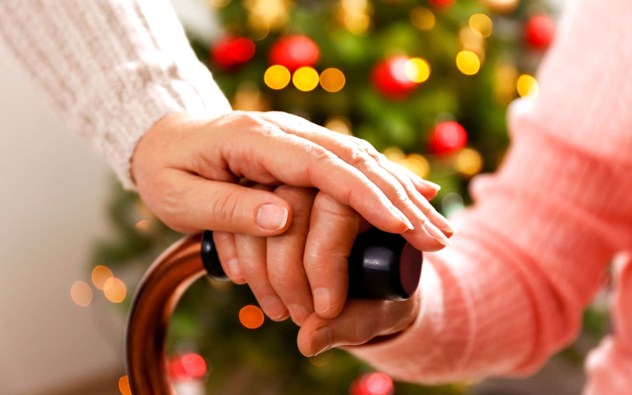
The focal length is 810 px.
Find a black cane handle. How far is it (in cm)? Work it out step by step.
Position in the image: (365, 266)
Edge pixels: (202, 256), (420, 268)
Apparent size = sqrt((420 - 202)^2 + (268 - 256)^2) = 218 px
Actual size: about 10.8 cm
Distance = focal length * actual size / apparent size = 810 * 10.8 / 218 = 40.1 cm
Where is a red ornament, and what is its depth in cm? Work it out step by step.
Position in the image: (294, 52)
Edge pixels: (268, 53), (320, 51)
Apparent size = sqrt((320 - 268)^2 + (53 - 51)^2) = 52 px
Actual size: about 6.9 cm
Distance = focal length * actual size / apparent size = 810 * 6.9 / 52 = 107.5 cm
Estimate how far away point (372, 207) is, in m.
0.397
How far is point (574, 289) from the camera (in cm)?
63.0
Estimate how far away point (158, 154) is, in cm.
46.6
